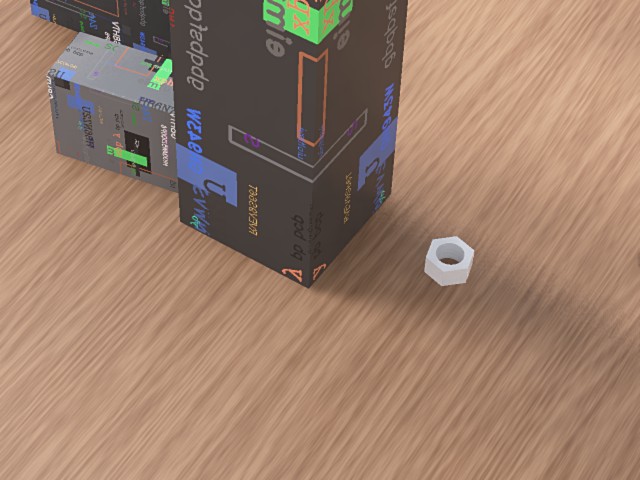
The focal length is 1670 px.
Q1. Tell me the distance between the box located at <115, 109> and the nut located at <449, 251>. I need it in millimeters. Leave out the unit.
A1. 163

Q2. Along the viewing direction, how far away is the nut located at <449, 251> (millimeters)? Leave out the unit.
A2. 751

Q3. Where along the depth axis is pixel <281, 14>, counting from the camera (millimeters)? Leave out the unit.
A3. 632

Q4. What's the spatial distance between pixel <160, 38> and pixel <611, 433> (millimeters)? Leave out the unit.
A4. 296

